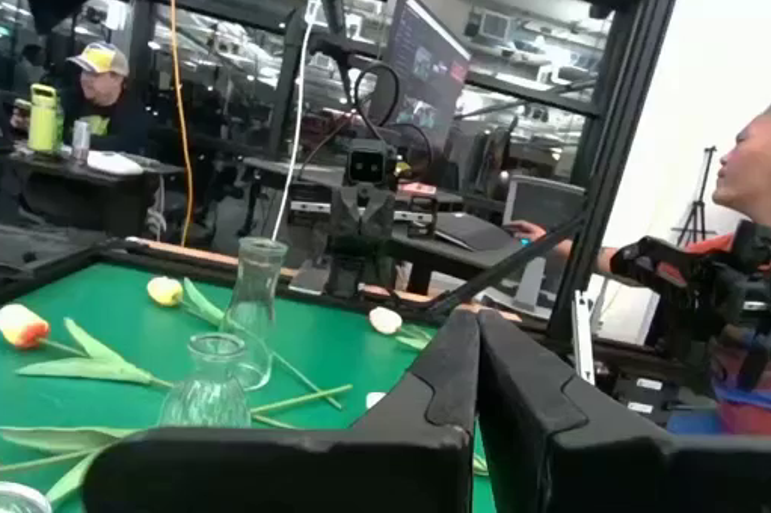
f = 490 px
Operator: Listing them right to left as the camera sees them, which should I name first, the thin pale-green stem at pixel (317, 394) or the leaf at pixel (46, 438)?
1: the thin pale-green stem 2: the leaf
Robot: 1
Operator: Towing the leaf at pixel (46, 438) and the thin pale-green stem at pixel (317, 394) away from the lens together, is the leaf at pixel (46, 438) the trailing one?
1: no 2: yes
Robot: 2
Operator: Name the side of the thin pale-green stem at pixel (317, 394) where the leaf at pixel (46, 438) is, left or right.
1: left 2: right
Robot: 1
